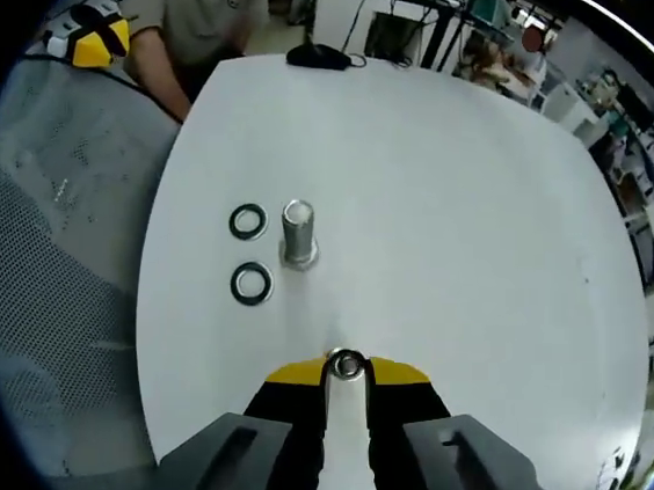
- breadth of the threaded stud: 2.0cm.
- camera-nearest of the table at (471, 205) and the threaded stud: The threaded stud.
